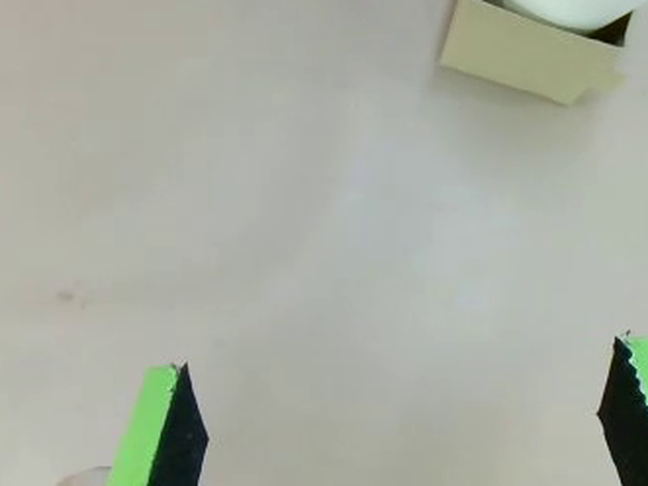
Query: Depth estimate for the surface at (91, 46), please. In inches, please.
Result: Estimated at 16.0 inches.
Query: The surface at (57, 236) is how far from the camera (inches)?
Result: Somewhere near 15.5 inches.
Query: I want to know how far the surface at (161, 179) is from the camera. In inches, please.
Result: It's about 15.6 inches away.
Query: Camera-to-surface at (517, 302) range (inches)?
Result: The camera is 15.1 inches from the surface at (517, 302).
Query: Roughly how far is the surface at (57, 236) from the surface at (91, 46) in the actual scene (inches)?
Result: The distance is about 4.6 inches.
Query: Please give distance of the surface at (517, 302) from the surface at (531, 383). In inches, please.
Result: My estimate is 1.8 inches.
